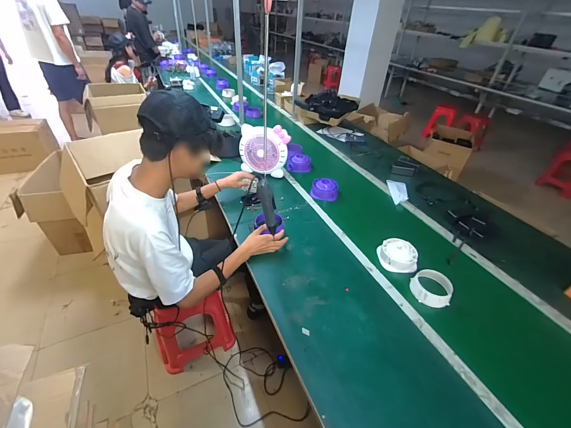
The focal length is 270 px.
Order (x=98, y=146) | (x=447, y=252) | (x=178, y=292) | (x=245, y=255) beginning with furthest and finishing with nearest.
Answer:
(x=98, y=146) > (x=447, y=252) > (x=245, y=255) > (x=178, y=292)

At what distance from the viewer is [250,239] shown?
100.4 centimetres

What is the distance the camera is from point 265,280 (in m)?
0.947

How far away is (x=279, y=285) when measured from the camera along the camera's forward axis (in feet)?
3.077

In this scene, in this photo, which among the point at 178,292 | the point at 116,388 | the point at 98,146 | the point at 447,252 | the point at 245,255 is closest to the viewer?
the point at 178,292

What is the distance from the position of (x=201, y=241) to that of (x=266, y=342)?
74.8cm

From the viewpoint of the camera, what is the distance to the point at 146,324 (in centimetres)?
107.5

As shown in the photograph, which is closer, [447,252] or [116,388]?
[447,252]

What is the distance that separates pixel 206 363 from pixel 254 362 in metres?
0.259

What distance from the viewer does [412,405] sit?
675 mm

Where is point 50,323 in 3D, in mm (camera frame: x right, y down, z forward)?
(-1468, 686, 1659)

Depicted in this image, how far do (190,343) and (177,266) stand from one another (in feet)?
3.037

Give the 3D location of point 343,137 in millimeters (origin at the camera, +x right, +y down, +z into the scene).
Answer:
(453, -597, 2065)

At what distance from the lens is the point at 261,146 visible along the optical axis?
149.4 cm

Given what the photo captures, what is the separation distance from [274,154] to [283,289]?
0.800 meters

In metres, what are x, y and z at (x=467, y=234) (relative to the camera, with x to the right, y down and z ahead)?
(0.823, 0.094, 1.202)

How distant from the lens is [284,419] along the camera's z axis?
128.3cm

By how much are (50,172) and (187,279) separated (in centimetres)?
178.8

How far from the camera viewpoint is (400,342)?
30.98 inches

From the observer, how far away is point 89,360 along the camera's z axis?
4.608 ft

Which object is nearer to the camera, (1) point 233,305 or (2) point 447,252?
(2) point 447,252

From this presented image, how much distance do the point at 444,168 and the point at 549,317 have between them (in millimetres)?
1750
